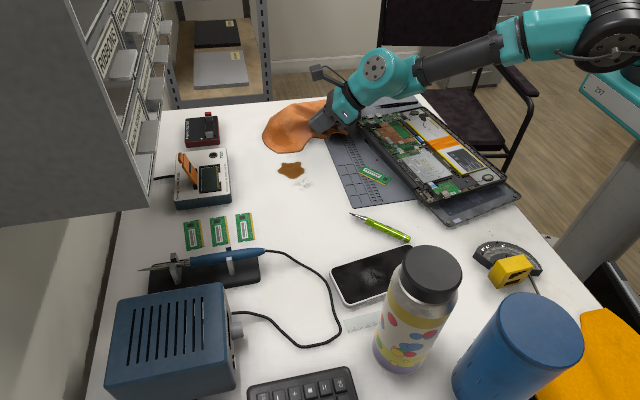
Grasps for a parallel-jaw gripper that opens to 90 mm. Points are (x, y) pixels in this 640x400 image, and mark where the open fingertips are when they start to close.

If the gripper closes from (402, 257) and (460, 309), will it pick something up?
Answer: Yes

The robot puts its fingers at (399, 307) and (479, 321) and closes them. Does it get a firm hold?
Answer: No

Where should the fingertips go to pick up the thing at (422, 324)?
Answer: [[385, 268], [466, 306]]

